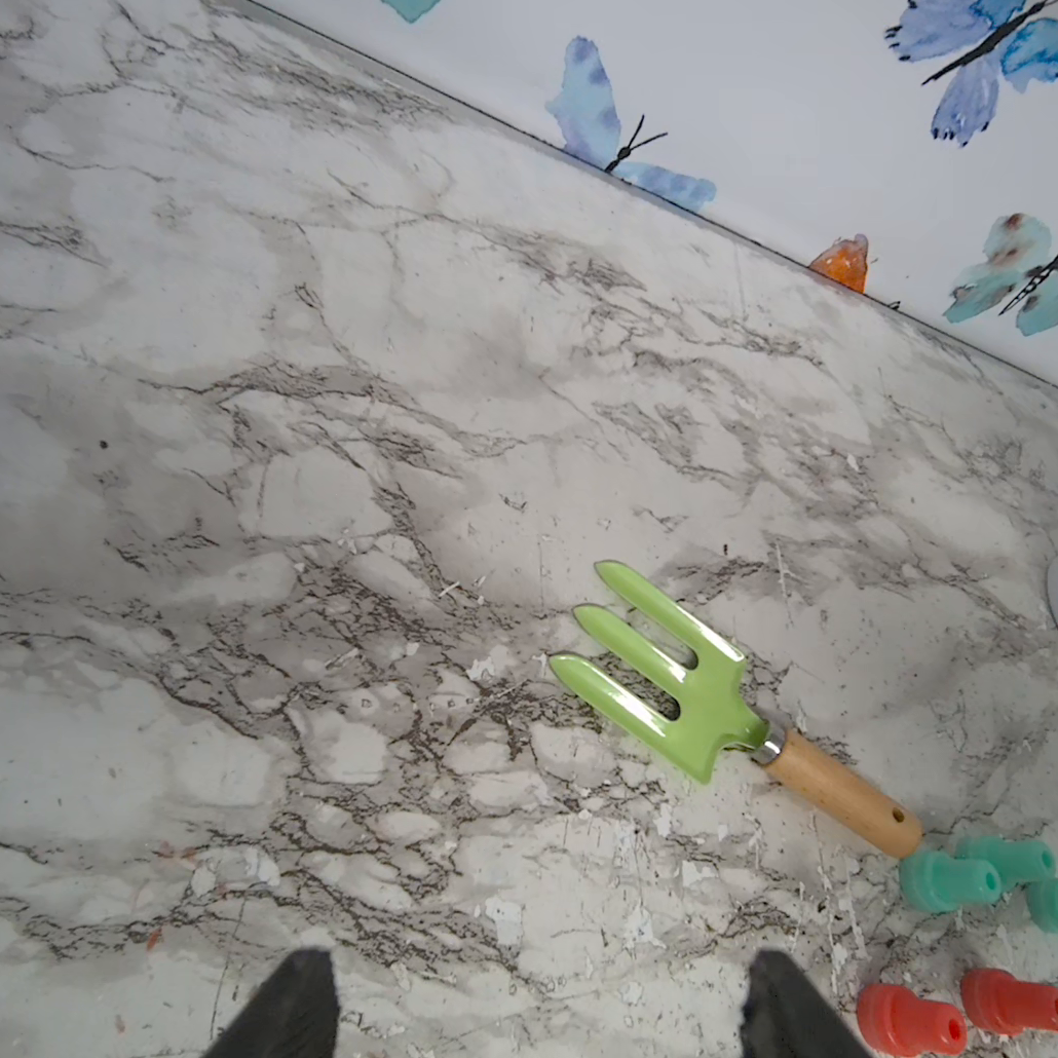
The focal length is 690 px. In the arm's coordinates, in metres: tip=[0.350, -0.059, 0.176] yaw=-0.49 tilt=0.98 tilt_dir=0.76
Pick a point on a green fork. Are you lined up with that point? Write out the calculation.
Green fork: at (704, 720)
Where the gripper would land if lowered vertically: (319, 952)
Offset right in the picture ≈ 0.160 m
Offset up in the picture ≈ 0.087 m
Picture right, in the arm's axes = (cos(yaw), sin(yaw)) = (cos(-0.49), sin(-0.49)) = (0.882, -0.471)
Picture up, in the arm's axes = (-sin(yaw), cos(yaw)) = (0.471, 0.882)
Move = offset right · picture right + offset up · picture up = 0.160 · (0.882, -0.471) + 0.087 · (0.471, 0.882) = (0.182, 0.001) m
Target = tip + move = (0.350, -0.059) + (0.182, 0.001) = (0.532, -0.058) m
Length of the move = √(0.182² + 0.001²) = 0.182 m
Lined up (within 0.02 m)? 0.182 ≥ 0.02, so no
